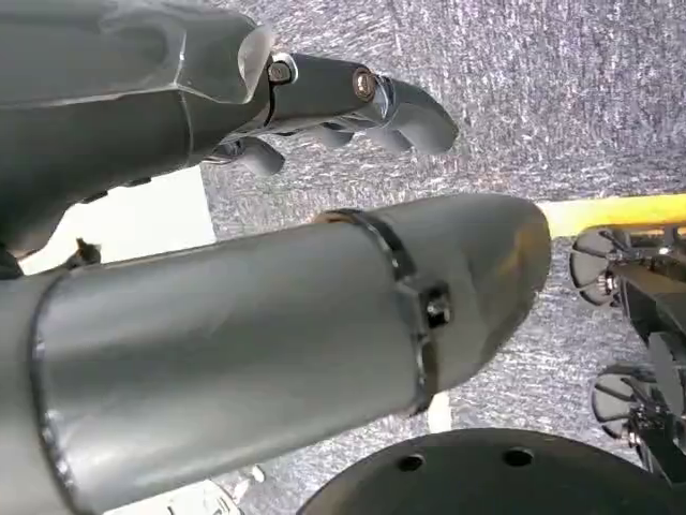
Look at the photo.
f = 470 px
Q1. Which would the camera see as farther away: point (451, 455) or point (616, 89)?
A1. point (616, 89)

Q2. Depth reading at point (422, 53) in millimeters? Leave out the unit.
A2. 640

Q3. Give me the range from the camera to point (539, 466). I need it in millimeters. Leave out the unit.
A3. 124

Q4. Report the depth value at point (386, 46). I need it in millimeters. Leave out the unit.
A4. 676

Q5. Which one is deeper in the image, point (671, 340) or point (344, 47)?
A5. point (344, 47)

